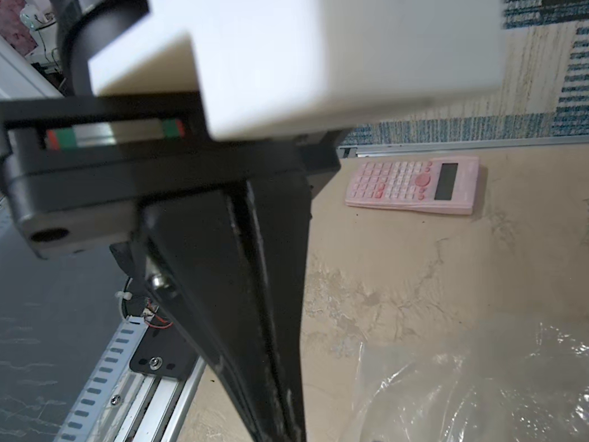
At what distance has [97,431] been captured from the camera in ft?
1.202

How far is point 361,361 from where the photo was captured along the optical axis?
13.28 inches

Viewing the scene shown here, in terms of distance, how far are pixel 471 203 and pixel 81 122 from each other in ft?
1.296

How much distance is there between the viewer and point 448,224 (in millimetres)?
416

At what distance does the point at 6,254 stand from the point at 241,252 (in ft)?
2.178

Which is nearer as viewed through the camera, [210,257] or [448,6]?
[448,6]

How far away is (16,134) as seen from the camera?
8.6 centimetres

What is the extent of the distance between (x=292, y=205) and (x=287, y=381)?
1.96 inches

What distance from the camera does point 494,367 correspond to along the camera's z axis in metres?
0.299

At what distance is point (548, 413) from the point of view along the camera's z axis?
0.867 feet

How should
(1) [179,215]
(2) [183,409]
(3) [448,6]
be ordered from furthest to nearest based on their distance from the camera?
(2) [183,409] → (1) [179,215] → (3) [448,6]

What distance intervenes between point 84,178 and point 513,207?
0.430m

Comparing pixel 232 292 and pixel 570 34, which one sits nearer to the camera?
pixel 232 292

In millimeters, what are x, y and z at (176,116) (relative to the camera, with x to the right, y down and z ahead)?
(-30, -24, 102)

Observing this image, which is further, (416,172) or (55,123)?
(416,172)

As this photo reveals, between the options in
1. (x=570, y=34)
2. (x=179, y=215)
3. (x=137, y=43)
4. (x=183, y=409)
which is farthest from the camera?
(x=570, y=34)

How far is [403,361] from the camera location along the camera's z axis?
0.325 meters

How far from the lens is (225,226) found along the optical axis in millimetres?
103

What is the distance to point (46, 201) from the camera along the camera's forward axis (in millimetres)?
84

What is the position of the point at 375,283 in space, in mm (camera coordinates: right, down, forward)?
(86, 63, 390)

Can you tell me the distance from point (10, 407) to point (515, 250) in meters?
0.559

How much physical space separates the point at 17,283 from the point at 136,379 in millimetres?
285

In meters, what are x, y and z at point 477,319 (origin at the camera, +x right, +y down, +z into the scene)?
(0.170, 0.085, 0.332)
